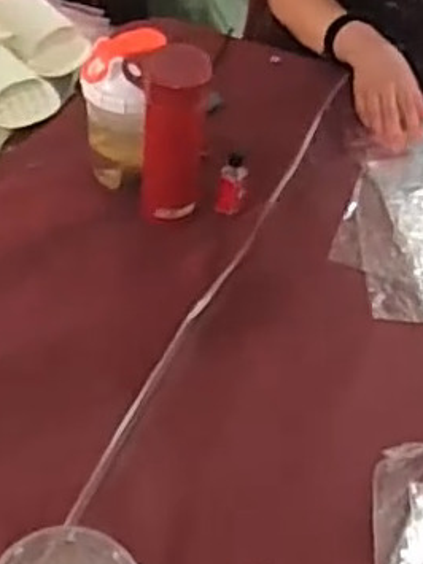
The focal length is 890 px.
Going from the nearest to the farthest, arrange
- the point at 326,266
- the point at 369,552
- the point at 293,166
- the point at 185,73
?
the point at 369,552 → the point at 185,73 → the point at 326,266 → the point at 293,166

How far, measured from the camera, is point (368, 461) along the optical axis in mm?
817

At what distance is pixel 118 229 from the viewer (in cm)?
99.5

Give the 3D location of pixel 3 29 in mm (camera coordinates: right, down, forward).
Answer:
(-262, -319, 1106)

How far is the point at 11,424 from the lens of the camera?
0.814 meters

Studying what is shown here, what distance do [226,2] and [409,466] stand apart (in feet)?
4.527

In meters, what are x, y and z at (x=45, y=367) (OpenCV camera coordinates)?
(-0.161, 0.083, 0.867)

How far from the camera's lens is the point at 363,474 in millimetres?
808

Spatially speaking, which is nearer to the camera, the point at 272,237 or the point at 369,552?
the point at 369,552

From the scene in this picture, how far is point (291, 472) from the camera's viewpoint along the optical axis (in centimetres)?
79.3

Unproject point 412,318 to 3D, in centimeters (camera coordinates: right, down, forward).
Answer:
(21.1, 3.8, 93.3)

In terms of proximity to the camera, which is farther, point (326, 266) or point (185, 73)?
point (326, 266)

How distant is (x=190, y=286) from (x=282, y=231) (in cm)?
12.6

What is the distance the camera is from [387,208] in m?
1.035

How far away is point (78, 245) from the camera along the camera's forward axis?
0.975m

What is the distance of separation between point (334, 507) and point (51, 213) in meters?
0.452

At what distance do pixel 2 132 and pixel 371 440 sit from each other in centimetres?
57.5

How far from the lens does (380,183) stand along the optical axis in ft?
3.477

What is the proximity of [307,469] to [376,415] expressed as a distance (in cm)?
9.7

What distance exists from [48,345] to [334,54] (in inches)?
21.76

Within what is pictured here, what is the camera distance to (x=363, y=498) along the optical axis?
79.7 centimetres

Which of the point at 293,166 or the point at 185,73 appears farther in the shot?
the point at 293,166

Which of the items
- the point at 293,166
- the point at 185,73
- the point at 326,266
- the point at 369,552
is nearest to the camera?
the point at 369,552
